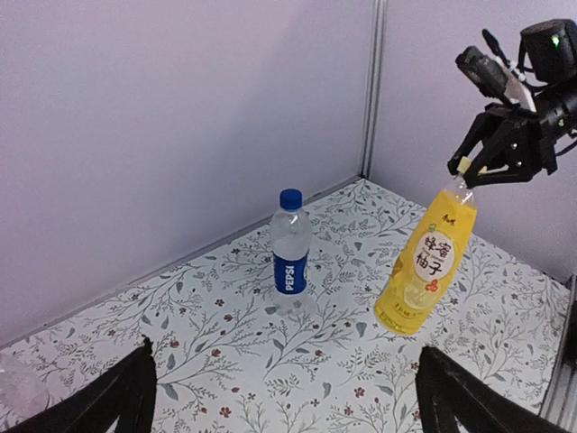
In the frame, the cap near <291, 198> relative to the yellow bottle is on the left.
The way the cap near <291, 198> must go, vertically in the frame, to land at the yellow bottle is down.
